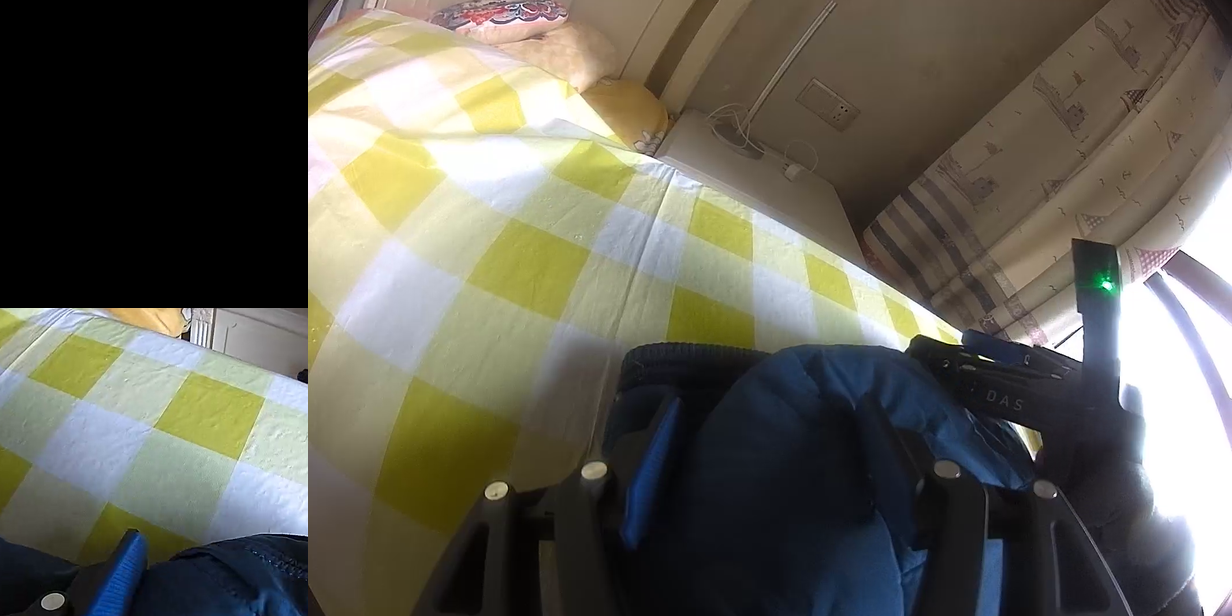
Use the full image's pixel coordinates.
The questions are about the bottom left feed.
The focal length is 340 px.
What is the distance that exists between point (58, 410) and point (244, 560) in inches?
6.32

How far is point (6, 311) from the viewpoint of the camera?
0.987 ft

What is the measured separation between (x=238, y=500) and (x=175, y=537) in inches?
1.63

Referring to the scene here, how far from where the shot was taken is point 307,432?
0.204 metres

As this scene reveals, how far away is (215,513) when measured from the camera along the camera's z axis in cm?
17.9

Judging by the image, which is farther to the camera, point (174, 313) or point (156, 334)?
point (174, 313)

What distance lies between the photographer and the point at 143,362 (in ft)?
0.809

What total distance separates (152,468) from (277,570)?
10.0 centimetres

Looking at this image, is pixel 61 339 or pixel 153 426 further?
pixel 61 339

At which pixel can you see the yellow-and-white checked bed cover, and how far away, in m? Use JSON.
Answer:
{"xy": [136, 428], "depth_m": 0.211}

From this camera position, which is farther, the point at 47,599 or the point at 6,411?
the point at 6,411

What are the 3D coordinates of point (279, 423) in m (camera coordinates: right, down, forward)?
(0.082, -0.025, 0.209)

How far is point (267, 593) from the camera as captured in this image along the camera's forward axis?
0.108 m

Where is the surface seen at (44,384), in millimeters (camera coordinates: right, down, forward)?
(-86, -56, 241)

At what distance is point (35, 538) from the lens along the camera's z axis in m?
0.176

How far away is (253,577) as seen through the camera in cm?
11.4

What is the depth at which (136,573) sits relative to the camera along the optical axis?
0.116 m

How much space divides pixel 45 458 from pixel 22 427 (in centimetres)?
3.4
